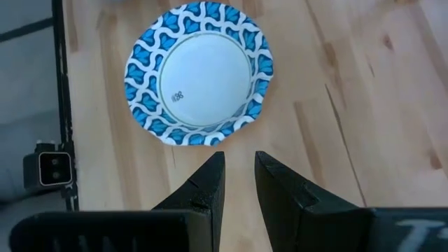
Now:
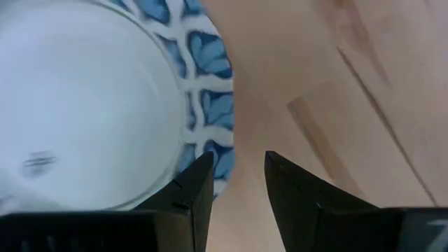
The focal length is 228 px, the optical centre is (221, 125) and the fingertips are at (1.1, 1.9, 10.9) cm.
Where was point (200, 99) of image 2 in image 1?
[255, 83]
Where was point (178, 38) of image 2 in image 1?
[255, 57]
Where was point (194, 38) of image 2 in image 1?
[260, 57]
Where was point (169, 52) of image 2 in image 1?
[250, 63]
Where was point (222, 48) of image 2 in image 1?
[270, 63]
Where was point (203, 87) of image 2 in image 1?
[258, 77]
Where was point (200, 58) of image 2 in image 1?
[260, 65]
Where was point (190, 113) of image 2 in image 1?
[249, 91]
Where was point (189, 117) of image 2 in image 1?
[248, 93]
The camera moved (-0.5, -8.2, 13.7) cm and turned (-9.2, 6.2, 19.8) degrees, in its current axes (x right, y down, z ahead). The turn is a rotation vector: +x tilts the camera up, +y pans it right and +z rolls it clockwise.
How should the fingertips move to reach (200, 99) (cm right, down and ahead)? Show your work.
In image 1: (255, 83)
Lens distortion: small
Corrected for the turn = (255, 83) rotated by (9.2, -6.2, -19.8) degrees = (208, 39)
Shift in y = 39 - 99 = -60 px
Pixels from centre = 39 - 125 = -86 px
Depth = (focal length · move down - pixels from centre · move ahead) / shift = (228 · (-8.2) - (-86) · 13.7) / (-60) = (-1869.6 - (-1178.2)) / (-60) = -691.4 / (-60) = 11.5 cm
Right of the camera = (x - centre x) · depth / focal length = (200 - 221) · 11.5 / 228 = -1.1 cm
Down from the camera = (y - centre y) · depth / focal length = (99 - 125) · 11.5 / 228 = -1.3 cm
From the fingertips = (right, down, depth) - fingertips = (-1.1, -1.3, 11.5) - (1.1, 1.9, 10.9) = (-2.2, -3.2, 0.6) cm
Would closing now pinch that exact spot? no
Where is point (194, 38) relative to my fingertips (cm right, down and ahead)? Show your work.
In image 1: (260, 57)
Lens distortion: small
Corrected for the turn = (260, 57) rotated by (9.2, -6.2, -19.8) degrees = (204, 10)
Shift in y = 10 - 38 = -28 px
Pixels from centre = 10 - 125 = -115 px
Depth = (focal length · move down - pixels from centre · move ahead) / shift = (228 · (-8.2) - (-115) · 13.7) / (-28) = (-1869.6 - (-1575.5)) / (-28) = -294.1 / (-28) = 10.5 cm
Right of the camera = (x - centre x) · depth / focal length = (194 - 221) · 10.5 / 228 = -1.2 cm
Down from the camera = (y - centre y) · depth / focal length = (38 - 125) · 10.5 / 228 = -4.0 cm
From the fingertips = (right, down, depth) - fingertips = (-1.2, -4.0, 10.5) - (1.1, 1.9, 10.9) = (-2.3, -5.9, -0.4) cm
Would closing now pinch that exact spot? no
